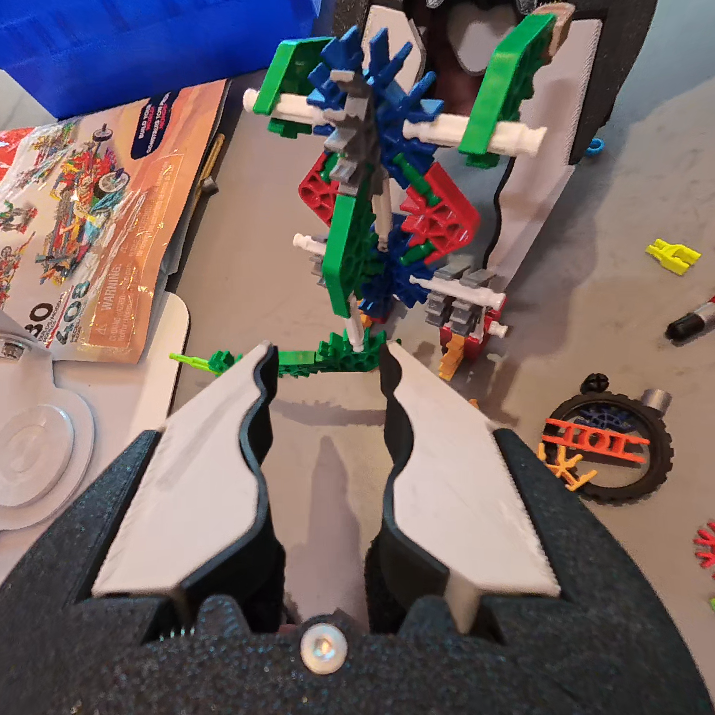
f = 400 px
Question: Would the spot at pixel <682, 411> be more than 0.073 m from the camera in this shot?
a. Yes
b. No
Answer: a

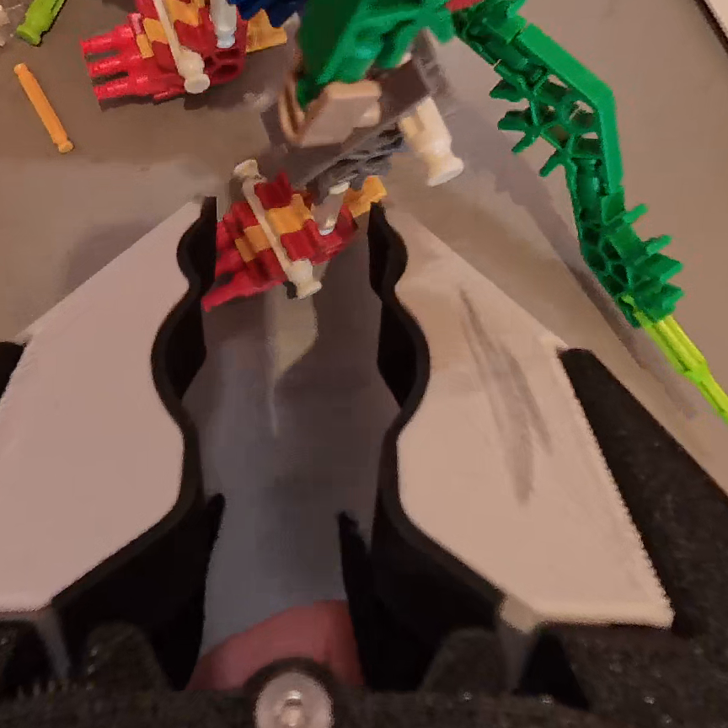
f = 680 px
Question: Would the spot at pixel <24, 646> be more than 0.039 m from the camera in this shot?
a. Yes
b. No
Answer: a

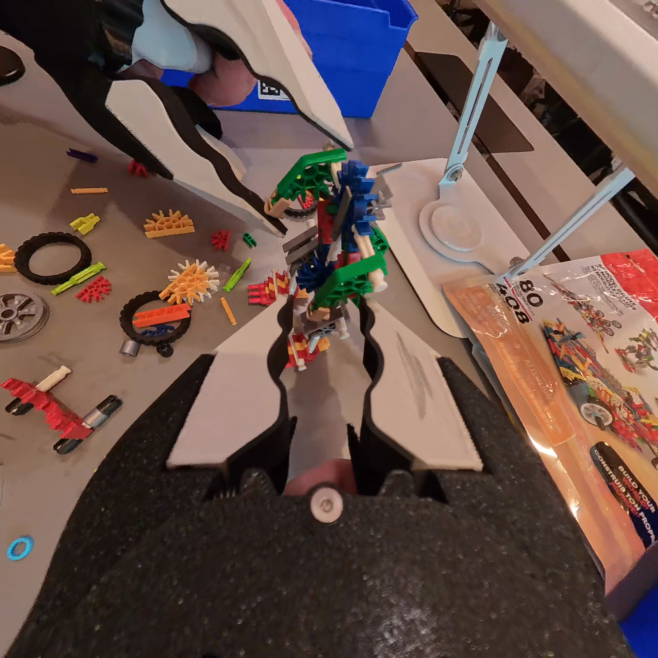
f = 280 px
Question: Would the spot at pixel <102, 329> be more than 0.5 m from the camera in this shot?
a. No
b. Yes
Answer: a

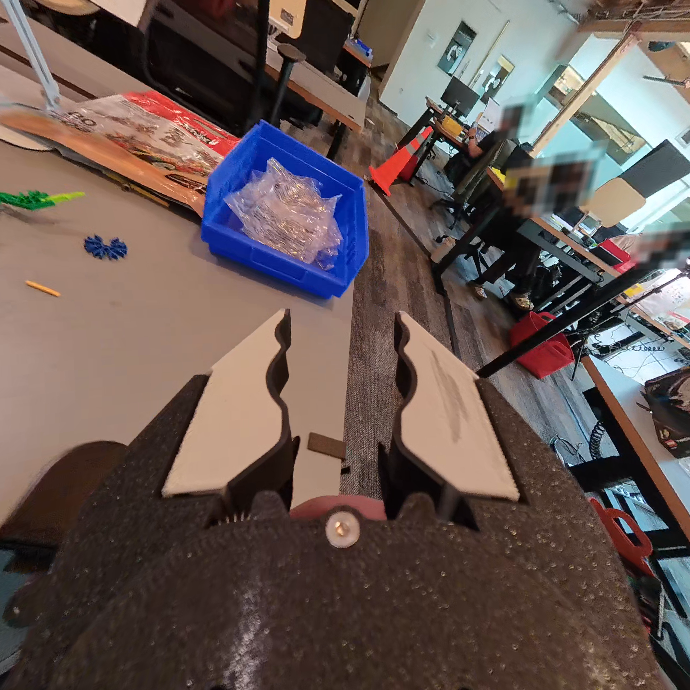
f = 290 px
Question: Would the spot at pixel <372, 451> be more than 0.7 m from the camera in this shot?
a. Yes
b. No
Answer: a

